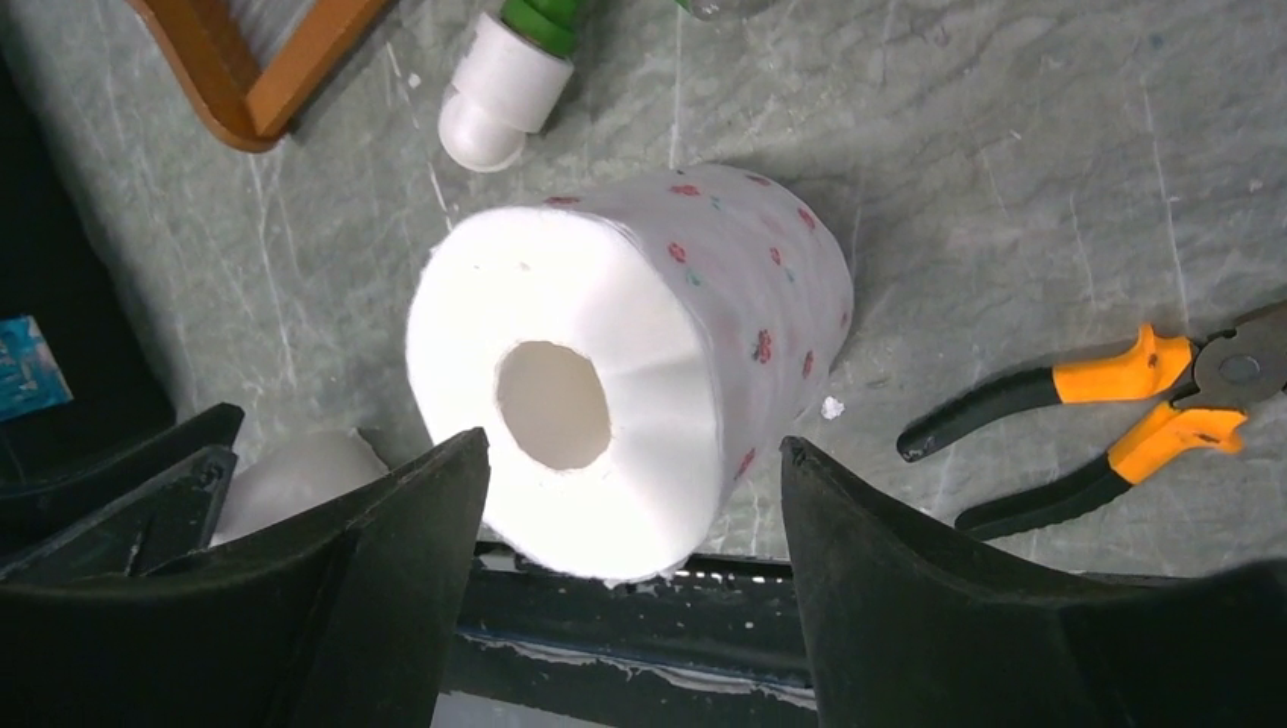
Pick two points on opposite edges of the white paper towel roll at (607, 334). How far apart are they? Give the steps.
Real span ≈ 9.9 cm
Opposite edges: (467, 219), (756, 455)
Apparent span = sqrt((756 - 467)^2 + (455 - 219)^2) = 373 px
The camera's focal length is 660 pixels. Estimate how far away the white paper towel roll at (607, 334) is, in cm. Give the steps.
Depth = focal length * real span / apparent span = 660 * 9.9 / 373 = 17.5 cm
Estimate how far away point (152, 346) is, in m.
0.54
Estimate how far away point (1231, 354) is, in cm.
18.8
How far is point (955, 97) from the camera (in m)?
0.21
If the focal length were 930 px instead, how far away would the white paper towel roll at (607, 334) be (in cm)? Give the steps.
Depth = focal length * real span / apparent span = 930 * 9.9 / 373 = 24.7 cm
